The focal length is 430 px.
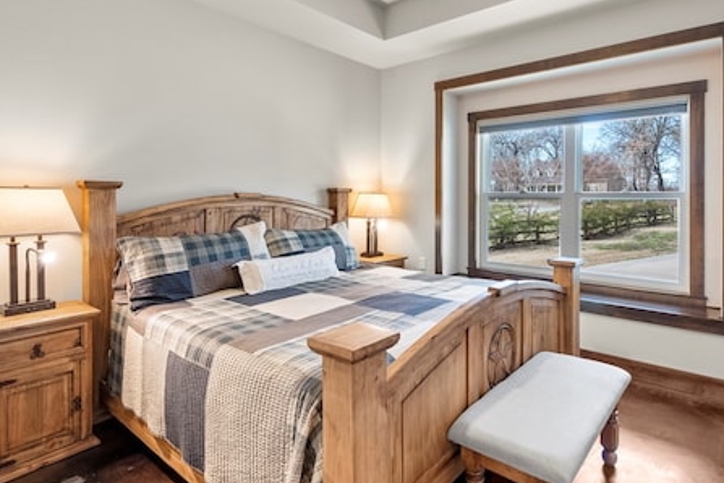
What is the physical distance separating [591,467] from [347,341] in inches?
63.5

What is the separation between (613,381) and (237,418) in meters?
1.48

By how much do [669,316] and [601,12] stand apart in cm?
217

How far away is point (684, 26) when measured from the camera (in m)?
2.44

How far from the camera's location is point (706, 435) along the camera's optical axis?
2.21m

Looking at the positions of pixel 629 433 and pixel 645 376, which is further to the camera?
pixel 645 376

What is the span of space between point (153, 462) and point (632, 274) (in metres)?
3.30

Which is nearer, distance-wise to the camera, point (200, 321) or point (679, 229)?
point (200, 321)

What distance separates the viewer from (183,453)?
1.91 metres

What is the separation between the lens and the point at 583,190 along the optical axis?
3357 millimetres

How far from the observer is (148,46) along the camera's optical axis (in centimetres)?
289

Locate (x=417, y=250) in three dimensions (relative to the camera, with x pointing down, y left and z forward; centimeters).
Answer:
(7, -57, 424)

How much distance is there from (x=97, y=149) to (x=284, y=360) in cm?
200

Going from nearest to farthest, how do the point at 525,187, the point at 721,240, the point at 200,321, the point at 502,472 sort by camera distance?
the point at 502,472 → the point at 200,321 → the point at 721,240 → the point at 525,187

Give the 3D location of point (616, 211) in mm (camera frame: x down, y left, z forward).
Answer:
(-239, -2026, 3189)

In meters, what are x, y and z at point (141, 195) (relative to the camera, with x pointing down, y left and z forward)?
(-0.31, 1.38, 2.95)

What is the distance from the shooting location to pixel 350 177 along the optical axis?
13.9ft

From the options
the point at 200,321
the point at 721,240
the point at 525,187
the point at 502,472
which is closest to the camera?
the point at 502,472

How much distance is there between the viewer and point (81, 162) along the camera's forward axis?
8.89ft

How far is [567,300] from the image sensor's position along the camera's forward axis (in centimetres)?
236

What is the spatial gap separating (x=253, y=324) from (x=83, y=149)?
1.61 m

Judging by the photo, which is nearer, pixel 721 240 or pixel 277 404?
pixel 277 404

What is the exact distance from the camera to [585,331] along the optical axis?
313 centimetres
